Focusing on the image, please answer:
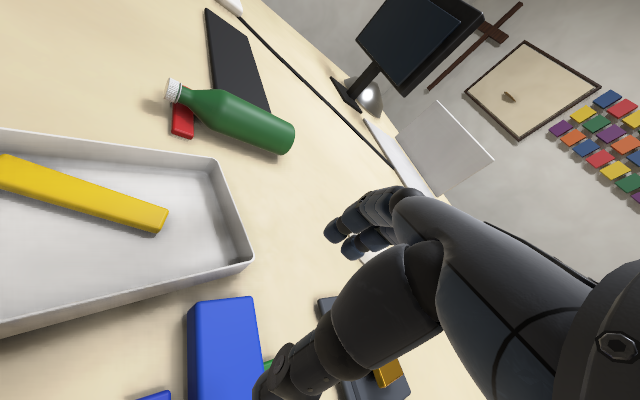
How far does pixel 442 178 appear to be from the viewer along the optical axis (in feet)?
4.028

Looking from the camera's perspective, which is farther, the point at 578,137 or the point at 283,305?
the point at 578,137

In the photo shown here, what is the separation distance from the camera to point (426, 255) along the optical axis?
67 millimetres

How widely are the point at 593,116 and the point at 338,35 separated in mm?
2807

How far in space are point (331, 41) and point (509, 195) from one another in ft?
9.241

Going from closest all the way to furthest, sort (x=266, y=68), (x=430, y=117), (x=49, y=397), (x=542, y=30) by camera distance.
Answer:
(x=49, y=397) → (x=266, y=68) → (x=430, y=117) → (x=542, y=30)

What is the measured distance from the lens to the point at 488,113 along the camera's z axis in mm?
2772

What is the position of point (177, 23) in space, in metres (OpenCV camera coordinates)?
(-0.338, -0.419, 0.561)

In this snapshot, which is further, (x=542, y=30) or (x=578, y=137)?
(x=542, y=30)

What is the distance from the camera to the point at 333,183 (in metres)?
0.608

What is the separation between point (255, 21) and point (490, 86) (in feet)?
9.733

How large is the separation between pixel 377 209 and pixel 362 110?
4.857 feet

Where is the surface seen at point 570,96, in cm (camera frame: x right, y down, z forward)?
(243.5, -100.6, 230.1)

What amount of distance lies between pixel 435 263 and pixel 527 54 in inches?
148.40

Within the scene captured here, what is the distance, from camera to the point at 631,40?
84.10 inches

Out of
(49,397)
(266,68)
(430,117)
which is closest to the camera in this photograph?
(49,397)

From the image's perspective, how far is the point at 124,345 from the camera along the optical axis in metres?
0.190

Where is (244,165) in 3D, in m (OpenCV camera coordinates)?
(-0.133, -0.061, 0.418)

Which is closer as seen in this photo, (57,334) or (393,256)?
(393,256)

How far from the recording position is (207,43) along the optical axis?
60.4cm

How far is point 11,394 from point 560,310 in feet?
0.894

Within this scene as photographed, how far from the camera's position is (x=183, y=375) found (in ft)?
0.664

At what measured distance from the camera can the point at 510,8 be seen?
2.881 metres
